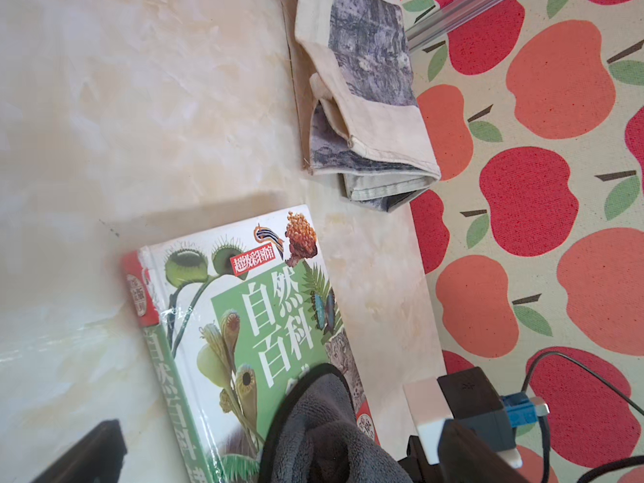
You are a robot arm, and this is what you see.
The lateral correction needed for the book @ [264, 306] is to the left.
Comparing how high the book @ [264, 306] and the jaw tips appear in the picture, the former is higher.
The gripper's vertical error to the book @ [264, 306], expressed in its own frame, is 2 in down.
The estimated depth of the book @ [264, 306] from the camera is 10 in.
